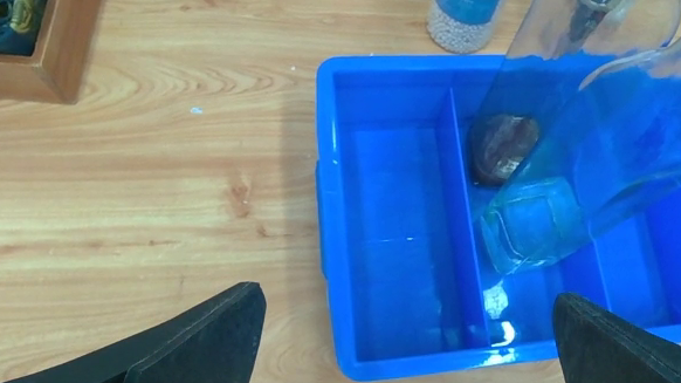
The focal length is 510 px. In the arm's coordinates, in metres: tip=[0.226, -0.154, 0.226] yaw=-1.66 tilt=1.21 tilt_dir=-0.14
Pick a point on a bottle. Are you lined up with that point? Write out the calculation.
Bottle: pixel (617, 152)
Spot straight below the gripper: (372, 352)
Offset right in the picture ≈ 0.092 m
Offset up in the picture ≈ 0.074 m
Picture right, in the arm's axes = (cos(yaw), sin(yaw)) = (cos(-1.66), sin(-1.66)) = (-0.089, -0.996)
Picture up, in the arm's axes = (-sin(yaw), cos(yaw)) = (0.996, -0.089)
Move = offset right × picture right + offset up × picture up = 0.092 × (-0.089, -0.996) + 0.074 × (0.996, -0.089) = (0.066, -0.098) m
Goal = tip + move = (0.226, -0.154) + (0.066, -0.098) = (0.292, -0.252) m
Distance to move = √(0.066² + (-0.098)²) = 0.118 m
Lined up (within 0.02 m)? 0.118 ≥ 0.02, so no
